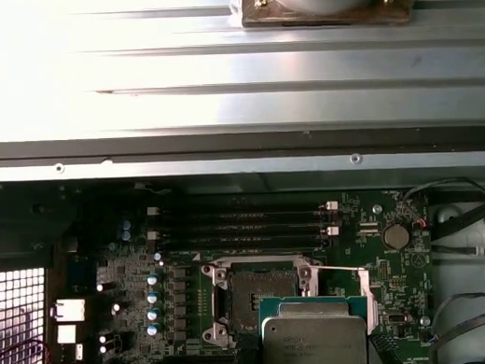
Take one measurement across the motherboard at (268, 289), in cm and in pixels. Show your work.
True size ≈ 27.9 cm
Opposite edges: (102, 297), (431, 283)
Size in the image = sqrt((431 - 102)^2 + (297 - 283)^2) = 329 px
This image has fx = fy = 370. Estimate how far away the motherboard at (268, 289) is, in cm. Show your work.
Distance = focal length * true size / size in the image = 370 * 27.9 / 329 = 31.4 cm
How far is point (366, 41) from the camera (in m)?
0.340
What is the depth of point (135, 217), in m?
0.318
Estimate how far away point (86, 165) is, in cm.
17.0
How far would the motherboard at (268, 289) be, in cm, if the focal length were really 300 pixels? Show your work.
Distance = focal length * true size / size in the image = 300 * 27.9 / 329 = 25.4 cm
